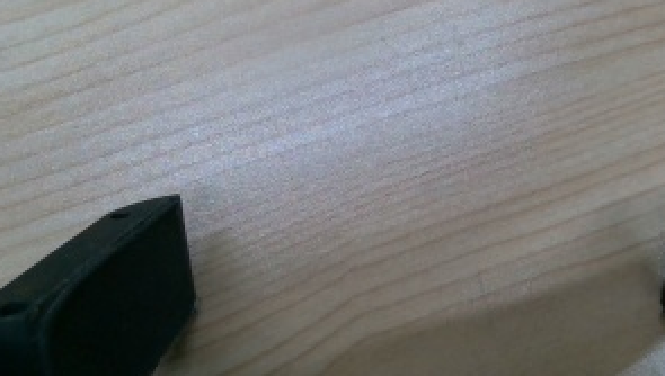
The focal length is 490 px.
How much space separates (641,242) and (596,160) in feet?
0.061

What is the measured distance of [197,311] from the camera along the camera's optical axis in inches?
3.88

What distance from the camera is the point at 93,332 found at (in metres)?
0.065

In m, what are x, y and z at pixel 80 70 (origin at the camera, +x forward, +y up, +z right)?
(0.113, 0.026, -0.055)

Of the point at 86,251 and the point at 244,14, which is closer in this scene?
the point at 86,251

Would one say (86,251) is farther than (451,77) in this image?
No

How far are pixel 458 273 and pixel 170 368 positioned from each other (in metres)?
0.059

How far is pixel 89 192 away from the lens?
10.6 centimetres

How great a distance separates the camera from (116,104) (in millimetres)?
111

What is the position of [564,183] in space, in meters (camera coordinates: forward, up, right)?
(0.097, 0.001, 0.048)

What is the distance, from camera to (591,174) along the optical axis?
9.7 centimetres

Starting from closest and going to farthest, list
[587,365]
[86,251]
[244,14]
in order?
[86,251]
[587,365]
[244,14]

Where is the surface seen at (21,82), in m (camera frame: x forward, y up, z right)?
(0.114, 0.023, -0.068)

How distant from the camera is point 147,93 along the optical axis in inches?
4.35

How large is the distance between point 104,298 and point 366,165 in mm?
55

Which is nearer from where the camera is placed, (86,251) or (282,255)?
(86,251)

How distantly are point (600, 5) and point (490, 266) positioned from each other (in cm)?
6.6

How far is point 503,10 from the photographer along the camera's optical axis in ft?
0.353

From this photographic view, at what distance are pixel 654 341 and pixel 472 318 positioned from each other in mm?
36

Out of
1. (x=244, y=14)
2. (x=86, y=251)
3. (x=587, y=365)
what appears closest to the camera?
(x=86, y=251)

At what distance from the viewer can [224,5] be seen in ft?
0.374

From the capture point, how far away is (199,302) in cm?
9.9

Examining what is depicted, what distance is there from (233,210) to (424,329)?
0.149 feet
